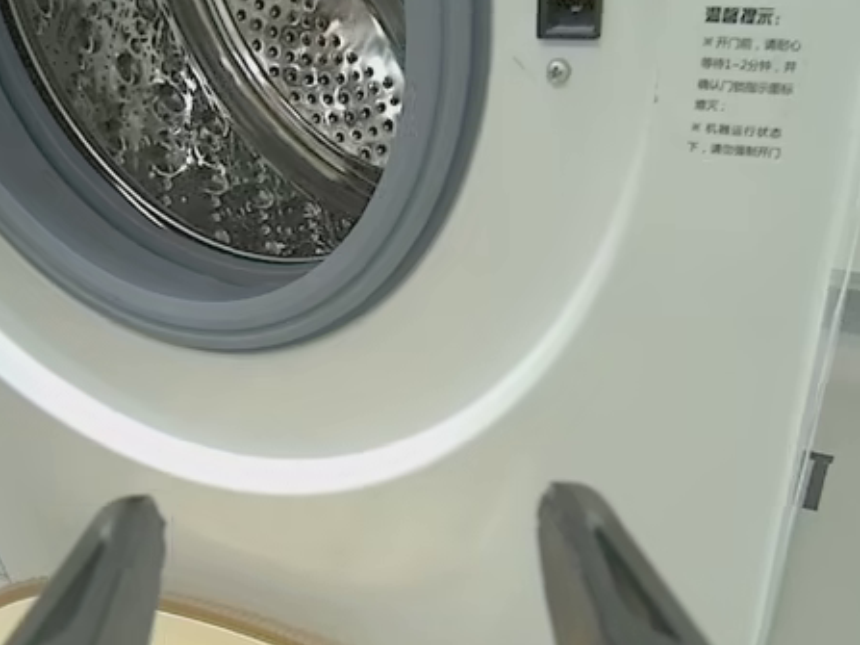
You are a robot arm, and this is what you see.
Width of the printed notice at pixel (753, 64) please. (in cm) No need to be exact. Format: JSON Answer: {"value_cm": 3}
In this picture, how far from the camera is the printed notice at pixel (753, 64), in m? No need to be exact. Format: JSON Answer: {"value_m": 0.29}
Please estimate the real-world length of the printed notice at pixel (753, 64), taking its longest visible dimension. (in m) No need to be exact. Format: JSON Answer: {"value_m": 0.05}
